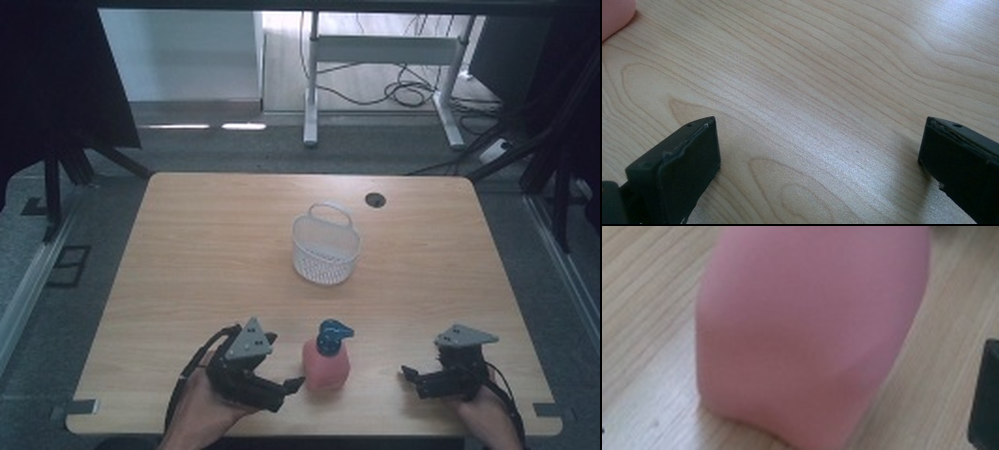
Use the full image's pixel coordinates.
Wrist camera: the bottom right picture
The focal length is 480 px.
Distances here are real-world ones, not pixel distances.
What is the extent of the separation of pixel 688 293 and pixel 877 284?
13.2 cm

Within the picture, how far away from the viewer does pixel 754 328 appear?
0.470ft

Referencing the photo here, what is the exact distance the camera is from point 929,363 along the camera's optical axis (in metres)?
0.236

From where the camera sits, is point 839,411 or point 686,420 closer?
point 839,411

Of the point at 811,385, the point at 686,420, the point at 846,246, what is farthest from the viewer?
the point at 686,420

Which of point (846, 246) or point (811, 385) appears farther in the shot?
point (811, 385)

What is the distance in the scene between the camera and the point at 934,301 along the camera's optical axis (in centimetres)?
26.1

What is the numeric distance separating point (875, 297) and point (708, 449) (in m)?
0.100

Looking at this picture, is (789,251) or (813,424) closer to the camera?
(789,251)

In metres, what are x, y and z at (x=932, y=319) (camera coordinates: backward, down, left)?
(-0.254, -0.009, -0.067)

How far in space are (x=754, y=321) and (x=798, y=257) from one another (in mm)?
26

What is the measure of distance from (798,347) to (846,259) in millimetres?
32

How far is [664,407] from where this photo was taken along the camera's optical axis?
0.197 meters

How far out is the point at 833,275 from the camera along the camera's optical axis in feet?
0.415

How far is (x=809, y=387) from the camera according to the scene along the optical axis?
15.6cm

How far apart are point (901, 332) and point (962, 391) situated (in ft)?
0.329

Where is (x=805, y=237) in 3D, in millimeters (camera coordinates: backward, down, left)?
(-123, -25, -1)

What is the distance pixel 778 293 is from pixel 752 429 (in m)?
0.084

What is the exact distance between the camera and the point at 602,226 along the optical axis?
253mm

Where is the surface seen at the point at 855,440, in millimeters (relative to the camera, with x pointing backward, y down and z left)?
(-205, 44, -23)

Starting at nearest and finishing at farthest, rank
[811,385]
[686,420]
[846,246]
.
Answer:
[846,246] < [811,385] < [686,420]

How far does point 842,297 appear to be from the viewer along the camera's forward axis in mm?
130

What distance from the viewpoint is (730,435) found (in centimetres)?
19.5
